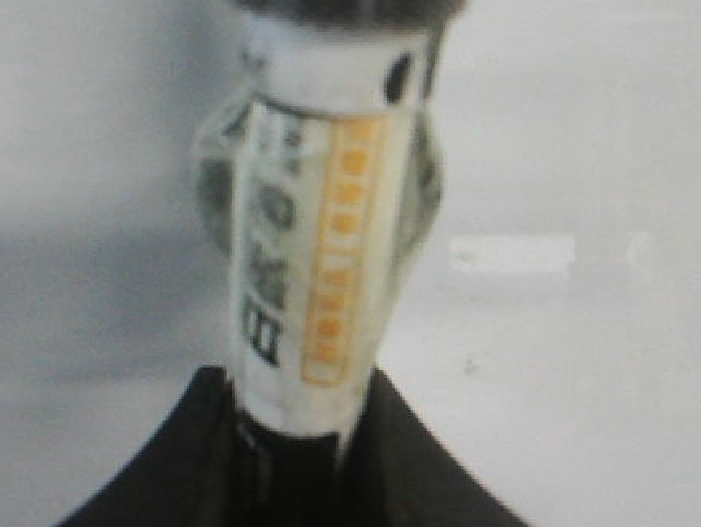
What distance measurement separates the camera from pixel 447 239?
0.157 m

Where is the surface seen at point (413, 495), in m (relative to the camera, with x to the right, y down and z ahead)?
(0.007, 0.025, 0.085)

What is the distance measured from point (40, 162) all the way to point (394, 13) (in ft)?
0.311

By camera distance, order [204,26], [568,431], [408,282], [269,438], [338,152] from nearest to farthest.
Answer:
[338,152]
[269,438]
[204,26]
[408,282]
[568,431]

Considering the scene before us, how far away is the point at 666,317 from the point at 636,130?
0.046 meters

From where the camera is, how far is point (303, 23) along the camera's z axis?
6.7 centimetres

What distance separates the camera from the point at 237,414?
10.6cm

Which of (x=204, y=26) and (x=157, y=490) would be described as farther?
(x=204, y=26)

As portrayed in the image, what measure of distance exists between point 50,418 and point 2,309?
0.030 m

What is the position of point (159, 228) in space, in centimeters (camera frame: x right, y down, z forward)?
(-3.7, -0.7, 15.1)

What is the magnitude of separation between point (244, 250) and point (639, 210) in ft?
0.324

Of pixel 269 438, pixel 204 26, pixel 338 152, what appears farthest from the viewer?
pixel 204 26

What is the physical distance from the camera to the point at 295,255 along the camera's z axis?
83 mm

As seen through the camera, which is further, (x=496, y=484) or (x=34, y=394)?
(x=496, y=484)

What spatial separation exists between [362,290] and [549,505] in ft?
0.455

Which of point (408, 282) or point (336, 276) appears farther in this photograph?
point (408, 282)

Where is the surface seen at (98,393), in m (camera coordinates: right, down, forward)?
(-0.056, 0.029, 0.171)

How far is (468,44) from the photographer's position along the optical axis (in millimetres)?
137

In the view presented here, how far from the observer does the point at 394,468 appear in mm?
90

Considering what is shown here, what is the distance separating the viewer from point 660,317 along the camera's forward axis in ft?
0.566

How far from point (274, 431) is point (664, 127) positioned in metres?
0.095

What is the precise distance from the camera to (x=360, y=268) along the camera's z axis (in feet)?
0.279

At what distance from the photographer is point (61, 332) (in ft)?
0.529
